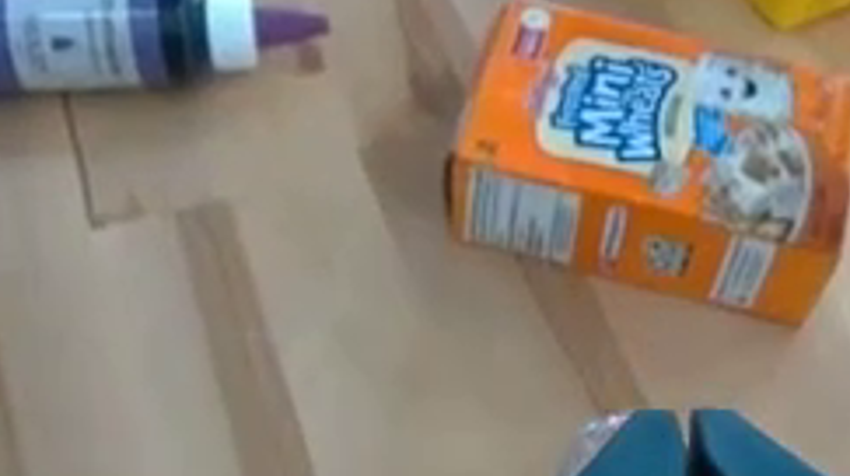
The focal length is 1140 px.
<question>Tell me if the orange box would slide into a 5cm opening without touching the sides. Reply YES or NO.</question>
<answer>NO</answer>
<question>How long is the orange box in reality? Use cm. Reply in plain English.</question>
<answer>12.0cm or so.</answer>
